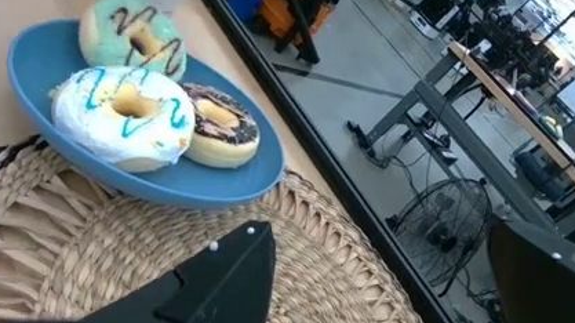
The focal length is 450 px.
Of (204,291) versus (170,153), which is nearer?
(204,291)

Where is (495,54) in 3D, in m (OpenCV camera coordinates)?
(1.368, -0.704, 2.785)

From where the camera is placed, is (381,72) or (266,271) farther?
(381,72)

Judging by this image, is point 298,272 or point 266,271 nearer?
point 266,271

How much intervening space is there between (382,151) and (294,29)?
99.5 centimetres

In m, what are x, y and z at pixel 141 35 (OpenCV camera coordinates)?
(-0.111, -0.097, 0.357)

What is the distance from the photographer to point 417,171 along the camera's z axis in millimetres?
3009

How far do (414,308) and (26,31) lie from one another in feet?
1.26

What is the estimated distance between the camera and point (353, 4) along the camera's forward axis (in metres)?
5.01

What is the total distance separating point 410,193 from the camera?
2780 mm

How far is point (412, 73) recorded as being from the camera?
4.85 meters

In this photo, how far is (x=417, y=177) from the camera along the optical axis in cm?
296.5

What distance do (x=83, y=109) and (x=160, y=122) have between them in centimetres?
4.3

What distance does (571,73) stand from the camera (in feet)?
10.02

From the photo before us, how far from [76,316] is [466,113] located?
2.99 meters

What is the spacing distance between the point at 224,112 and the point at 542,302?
312 mm

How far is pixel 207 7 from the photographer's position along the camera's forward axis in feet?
1.94

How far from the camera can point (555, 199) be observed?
3.09 meters

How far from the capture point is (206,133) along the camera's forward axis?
0.34 m

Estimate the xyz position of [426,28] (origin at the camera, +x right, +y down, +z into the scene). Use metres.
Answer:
(1.440, -1.376, 4.459)

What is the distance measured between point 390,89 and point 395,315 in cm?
383.3

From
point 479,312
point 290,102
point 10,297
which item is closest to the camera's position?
point 10,297

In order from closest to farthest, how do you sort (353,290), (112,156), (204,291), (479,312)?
(204,291), (112,156), (353,290), (479,312)
